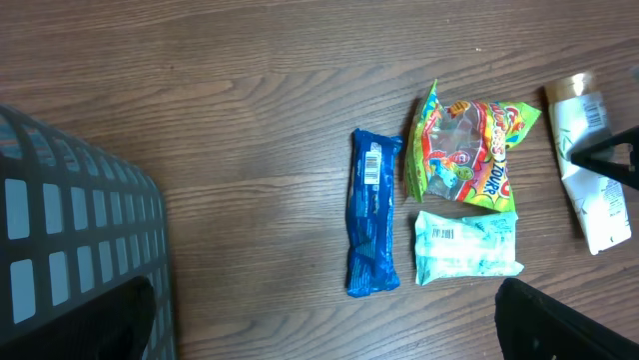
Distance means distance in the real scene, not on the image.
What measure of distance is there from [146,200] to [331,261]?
209 mm

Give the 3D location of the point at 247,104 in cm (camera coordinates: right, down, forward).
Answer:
(-8.8, -9.1, 38.8)

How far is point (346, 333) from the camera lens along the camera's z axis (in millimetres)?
379

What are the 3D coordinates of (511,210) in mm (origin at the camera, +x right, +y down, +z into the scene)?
(221, 34, 374)

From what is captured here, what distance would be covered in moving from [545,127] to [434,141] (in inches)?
6.50

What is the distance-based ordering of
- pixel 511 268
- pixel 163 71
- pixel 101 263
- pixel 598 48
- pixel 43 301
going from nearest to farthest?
pixel 43 301, pixel 101 263, pixel 511 268, pixel 163 71, pixel 598 48

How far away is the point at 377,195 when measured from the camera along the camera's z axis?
0.354 metres

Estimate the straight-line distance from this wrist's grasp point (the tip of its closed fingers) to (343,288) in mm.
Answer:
302

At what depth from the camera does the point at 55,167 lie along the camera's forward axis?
180 mm

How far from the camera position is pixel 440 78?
1.323 feet

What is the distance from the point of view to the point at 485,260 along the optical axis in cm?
35.7

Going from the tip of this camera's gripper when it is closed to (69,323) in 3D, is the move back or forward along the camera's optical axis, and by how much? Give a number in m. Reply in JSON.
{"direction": "back", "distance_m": 0.032}

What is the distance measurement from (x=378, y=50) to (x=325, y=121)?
0.112 m

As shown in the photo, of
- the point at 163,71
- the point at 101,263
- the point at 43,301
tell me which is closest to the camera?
the point at 43,301

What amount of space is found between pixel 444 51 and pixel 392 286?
0.294m

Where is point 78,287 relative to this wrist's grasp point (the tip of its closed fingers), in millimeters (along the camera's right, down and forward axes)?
(-137, 27, 88)

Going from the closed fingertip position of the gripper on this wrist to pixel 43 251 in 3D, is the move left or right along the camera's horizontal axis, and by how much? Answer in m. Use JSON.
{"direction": "left", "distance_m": 0.137}

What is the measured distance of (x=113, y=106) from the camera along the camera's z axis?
0.378 m

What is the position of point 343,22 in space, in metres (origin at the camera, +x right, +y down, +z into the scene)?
(0.029, -0.196, 0.401)

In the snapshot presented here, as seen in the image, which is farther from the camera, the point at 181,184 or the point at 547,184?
the point at 547,184

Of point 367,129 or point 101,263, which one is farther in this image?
point 367,129

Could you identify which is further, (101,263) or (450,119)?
(450,119)

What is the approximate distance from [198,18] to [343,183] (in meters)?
0.267

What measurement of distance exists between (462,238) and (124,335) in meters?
0.348

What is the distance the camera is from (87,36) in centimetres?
38.2

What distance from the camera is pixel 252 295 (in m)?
0.375

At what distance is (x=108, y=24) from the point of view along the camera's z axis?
38.4 centimetres
